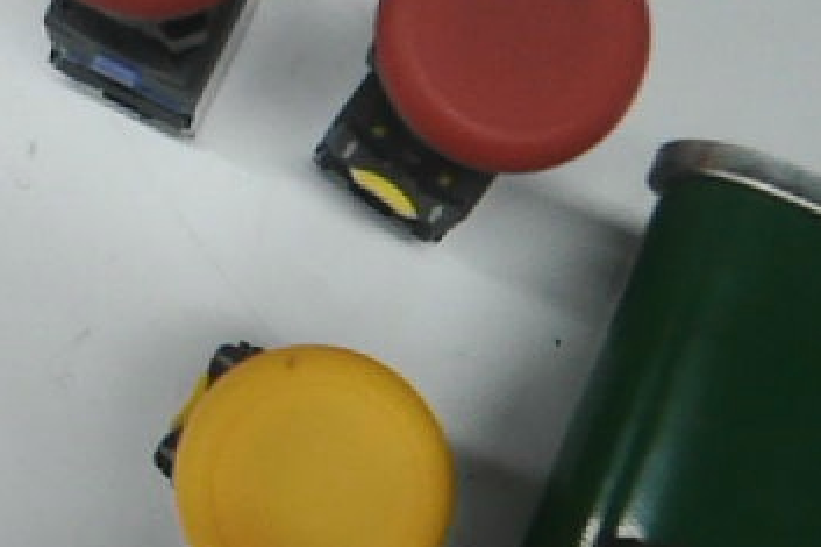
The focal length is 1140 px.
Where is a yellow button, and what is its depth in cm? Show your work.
Position in the image: (312, 459)
Opposite edges: (175, 486), (452, 486)
Size in the image = 452 − 175 = 277 px
True size ≈ 3.8 cm
Distance = focal length × true size ÷ size in the image = 1140 × 3.8 ÷ 277 = 15.6 cm
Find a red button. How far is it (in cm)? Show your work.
Position in the image: (515, 29)
Opposite edges: (375, 33), (647, 33)
Size in the image = 647 − 375 = 272 px
True size ≈ 3.8 cm
Distance = focal length × true size ÷ size in the image = 1140 × 3.8 ÷ 272 = 15.9 cm
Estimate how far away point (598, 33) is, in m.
0.16
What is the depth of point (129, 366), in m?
0.23
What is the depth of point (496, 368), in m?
0.23
